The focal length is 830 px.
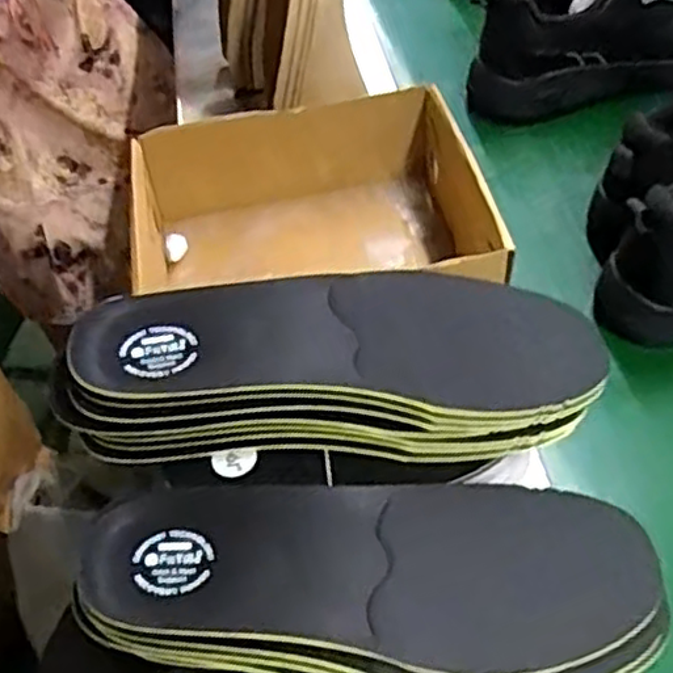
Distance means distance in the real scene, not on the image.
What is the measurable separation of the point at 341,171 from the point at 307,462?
1.123 ft

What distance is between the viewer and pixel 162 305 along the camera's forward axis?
0.472 m

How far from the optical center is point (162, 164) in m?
0.705

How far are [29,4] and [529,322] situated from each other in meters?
0.947

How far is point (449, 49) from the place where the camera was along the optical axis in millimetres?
1013

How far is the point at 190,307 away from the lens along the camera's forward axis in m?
0.471

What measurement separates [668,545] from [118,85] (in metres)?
1.005

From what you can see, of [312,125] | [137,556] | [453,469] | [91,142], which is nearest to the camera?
[137,556]

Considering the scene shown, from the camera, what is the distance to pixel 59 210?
114.2cm

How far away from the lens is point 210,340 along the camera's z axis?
1.528ft

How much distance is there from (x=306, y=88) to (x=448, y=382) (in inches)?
13.51

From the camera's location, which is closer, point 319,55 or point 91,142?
point 319,55

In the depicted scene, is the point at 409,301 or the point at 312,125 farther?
the point at 312,125

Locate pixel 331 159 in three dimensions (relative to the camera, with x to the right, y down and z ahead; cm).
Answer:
(-0.5, -16.0, 73.9)

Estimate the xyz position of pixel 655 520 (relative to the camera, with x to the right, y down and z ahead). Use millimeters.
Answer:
(204, 117, 556)

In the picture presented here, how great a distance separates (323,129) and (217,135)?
94 mm

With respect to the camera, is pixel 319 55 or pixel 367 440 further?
pixel 319 55

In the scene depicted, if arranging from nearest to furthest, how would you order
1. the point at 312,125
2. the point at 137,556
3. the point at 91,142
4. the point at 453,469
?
1. the point at 137,556
2. the point at 453,469
3. the point at 312,125
4. the point at 91,142

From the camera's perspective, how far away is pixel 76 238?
1.149 meters

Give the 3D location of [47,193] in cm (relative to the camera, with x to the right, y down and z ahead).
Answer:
(-41.6, -20.6, 115.7)

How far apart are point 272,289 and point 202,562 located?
0.155 m

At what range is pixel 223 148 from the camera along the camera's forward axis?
70.4 cm

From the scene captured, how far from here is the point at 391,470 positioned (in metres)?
0.493
